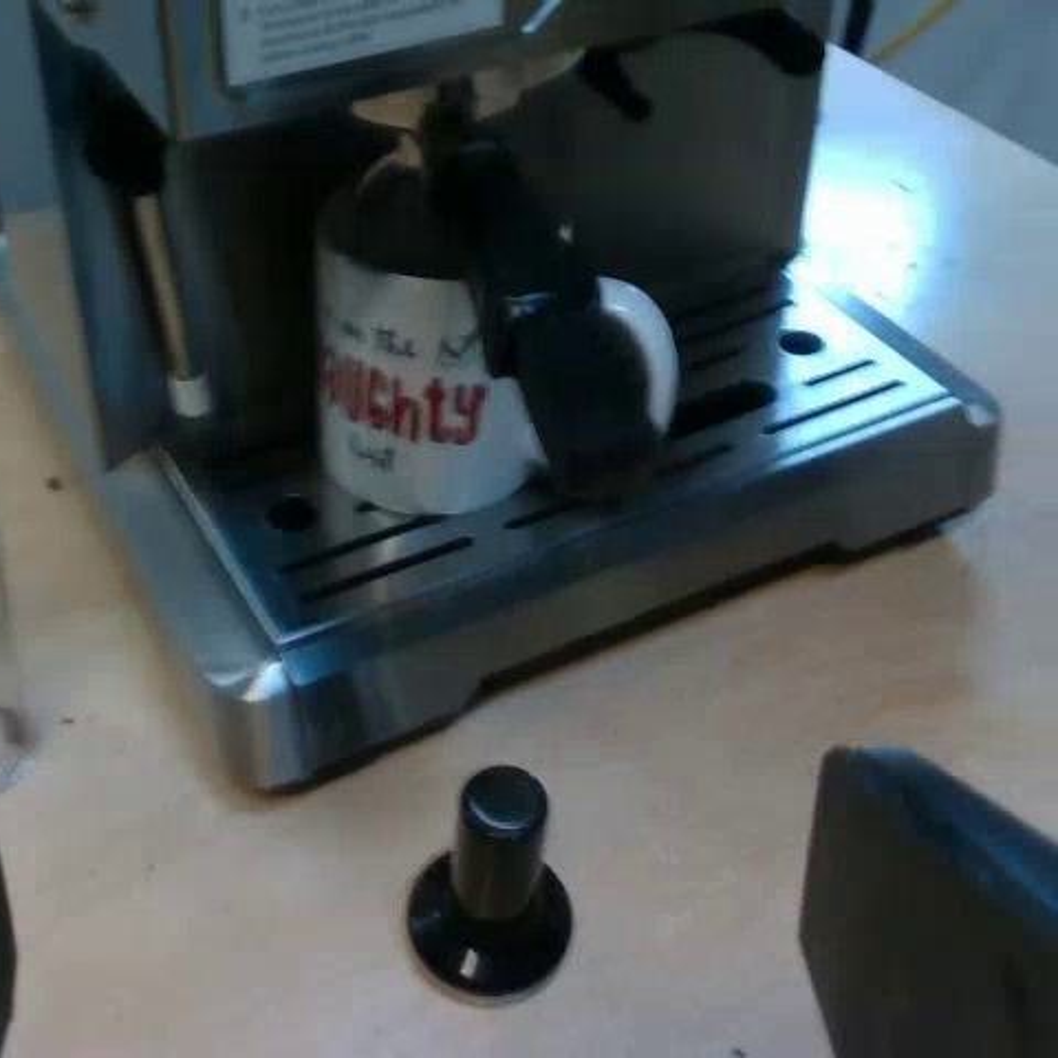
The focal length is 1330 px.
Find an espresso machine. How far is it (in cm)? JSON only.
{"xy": [184, 258], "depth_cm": 43.4}
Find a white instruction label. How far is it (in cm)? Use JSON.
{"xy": [276, 38], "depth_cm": 28.8}
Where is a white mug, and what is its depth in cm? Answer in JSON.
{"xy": [428, 435], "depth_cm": 42.8}
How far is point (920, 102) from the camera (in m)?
0.800
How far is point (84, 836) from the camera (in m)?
0.429
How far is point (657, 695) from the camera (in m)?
0.471
